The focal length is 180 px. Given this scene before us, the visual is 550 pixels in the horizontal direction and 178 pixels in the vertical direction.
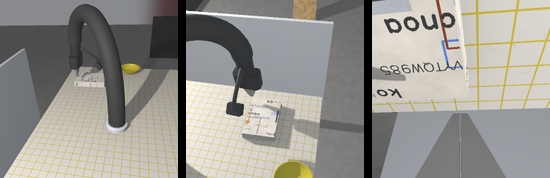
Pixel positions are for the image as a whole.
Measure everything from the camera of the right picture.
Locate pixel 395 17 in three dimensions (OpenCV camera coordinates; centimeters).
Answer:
(-3.9, -4.3, 10.9)

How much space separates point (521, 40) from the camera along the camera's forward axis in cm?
15.9

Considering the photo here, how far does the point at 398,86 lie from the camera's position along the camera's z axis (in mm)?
160

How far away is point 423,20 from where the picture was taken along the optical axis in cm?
11.0

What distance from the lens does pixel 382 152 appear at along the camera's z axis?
2516mm

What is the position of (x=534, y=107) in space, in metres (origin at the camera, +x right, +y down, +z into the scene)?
(0.096, 0.024, 0.241)

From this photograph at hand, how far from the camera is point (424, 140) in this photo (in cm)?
60.3

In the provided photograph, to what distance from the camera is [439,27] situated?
0.11m

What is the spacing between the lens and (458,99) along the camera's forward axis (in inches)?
9.07

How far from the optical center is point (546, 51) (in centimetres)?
16.8

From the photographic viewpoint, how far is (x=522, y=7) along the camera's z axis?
13.6 centimetres
